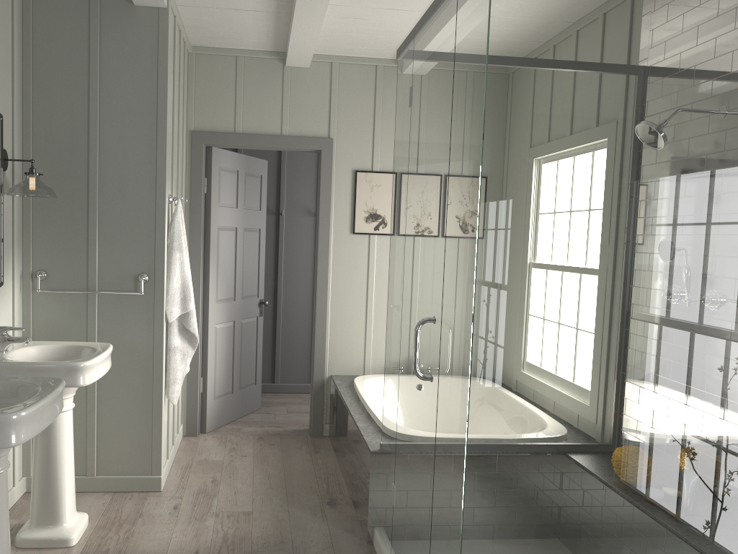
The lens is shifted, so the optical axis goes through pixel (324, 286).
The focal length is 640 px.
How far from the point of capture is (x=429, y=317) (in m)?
2.22

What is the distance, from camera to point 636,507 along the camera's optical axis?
1936 millimetres

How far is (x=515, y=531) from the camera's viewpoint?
1902mm

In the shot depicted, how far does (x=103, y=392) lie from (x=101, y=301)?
0.51m

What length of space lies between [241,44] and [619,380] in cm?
346

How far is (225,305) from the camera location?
15.9 ft

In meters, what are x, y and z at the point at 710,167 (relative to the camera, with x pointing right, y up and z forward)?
(1.14, 0.35, 1.87)

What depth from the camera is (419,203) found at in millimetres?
2476

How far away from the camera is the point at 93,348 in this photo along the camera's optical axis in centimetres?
317

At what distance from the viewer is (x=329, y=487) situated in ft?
12.5

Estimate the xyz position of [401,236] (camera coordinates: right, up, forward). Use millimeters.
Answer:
(337, 221, 2772)

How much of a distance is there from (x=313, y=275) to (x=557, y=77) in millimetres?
4283

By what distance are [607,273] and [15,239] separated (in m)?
2.85

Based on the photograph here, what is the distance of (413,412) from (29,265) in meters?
2.26

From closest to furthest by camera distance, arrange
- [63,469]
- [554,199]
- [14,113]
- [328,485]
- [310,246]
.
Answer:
1. [554,199]
2. [63,469]
3. [14,113]
4. [328,485]
5. [310,246]

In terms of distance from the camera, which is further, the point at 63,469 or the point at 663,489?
the point at 63,469

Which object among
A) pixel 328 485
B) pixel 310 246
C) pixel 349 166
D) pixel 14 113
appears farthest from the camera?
pixel 310 246

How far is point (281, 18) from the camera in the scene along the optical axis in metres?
3.83

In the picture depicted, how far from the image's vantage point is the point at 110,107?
11.3 feet

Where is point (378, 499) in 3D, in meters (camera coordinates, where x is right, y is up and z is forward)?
(0.26, -1.03, 3.10)

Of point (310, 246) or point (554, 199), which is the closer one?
point (554, 199)

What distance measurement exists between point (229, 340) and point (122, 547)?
83.5 inches

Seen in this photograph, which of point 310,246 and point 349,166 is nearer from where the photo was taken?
point 349,166
